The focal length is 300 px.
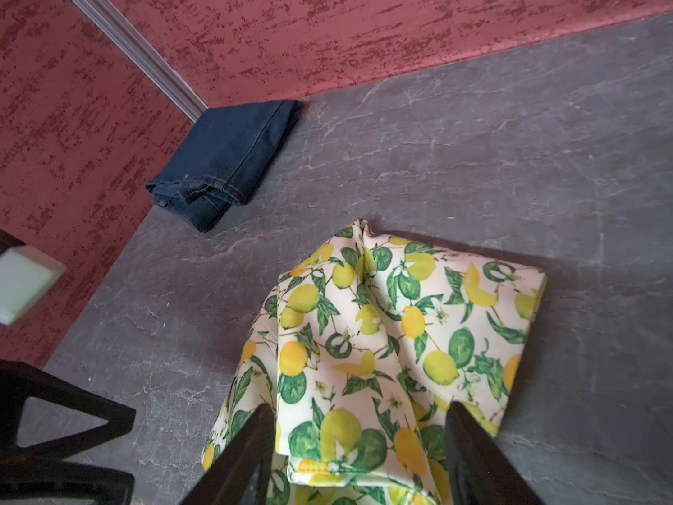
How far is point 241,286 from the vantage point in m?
0.368

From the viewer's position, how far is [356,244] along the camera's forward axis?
268mm

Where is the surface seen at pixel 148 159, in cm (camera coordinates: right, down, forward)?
(-39.3, -18.3, 66.4)

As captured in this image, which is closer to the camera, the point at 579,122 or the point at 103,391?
the point at 579,122

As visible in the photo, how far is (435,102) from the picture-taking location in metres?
0.348

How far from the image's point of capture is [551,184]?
0.766 ft

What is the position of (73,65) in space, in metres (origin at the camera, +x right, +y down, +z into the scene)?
(-0.460, -0.308, 0.558)

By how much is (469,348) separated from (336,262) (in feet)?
0.370

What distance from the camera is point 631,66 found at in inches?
9.59

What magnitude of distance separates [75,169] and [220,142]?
0.983 feet

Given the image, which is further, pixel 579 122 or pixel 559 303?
pixel 579 122

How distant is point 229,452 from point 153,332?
0.399 metres

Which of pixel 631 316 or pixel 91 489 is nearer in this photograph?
pixel 91 489

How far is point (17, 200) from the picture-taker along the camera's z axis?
1.725ft

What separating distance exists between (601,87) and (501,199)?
128 millimetres

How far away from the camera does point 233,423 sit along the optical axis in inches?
8.17

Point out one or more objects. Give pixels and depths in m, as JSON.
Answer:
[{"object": "navy denim skirt", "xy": [227, 158], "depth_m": 0.445}]

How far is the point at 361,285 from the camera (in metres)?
0.237
